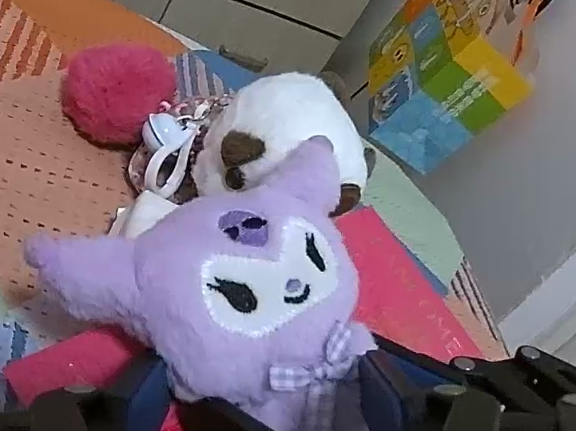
Horizontally in the camera view, the space between the white panda plush and the red pompom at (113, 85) lies on which side of the white panda plush, right or left?
A: left
B: right
A
Which way would you flick the white panda plush, left or right from the camera's view, to widen its gap to the red pompom?
A: left
B: right
B
